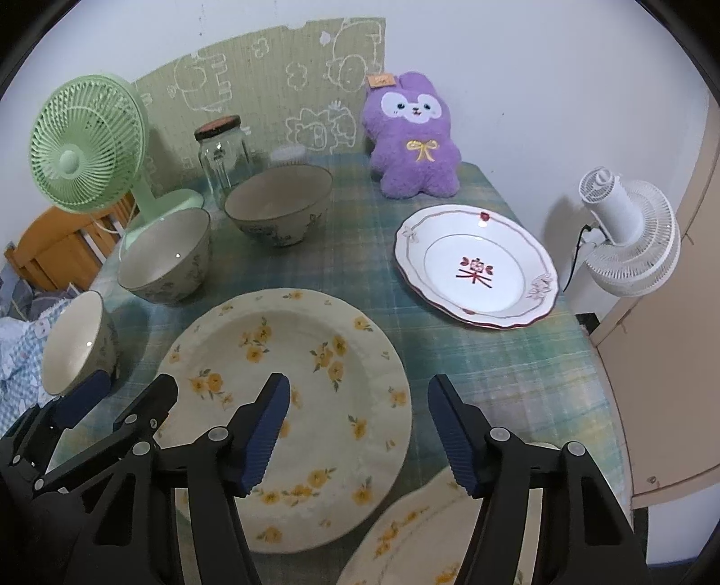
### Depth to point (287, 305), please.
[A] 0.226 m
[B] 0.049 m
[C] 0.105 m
A

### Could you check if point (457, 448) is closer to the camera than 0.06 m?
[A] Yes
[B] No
B

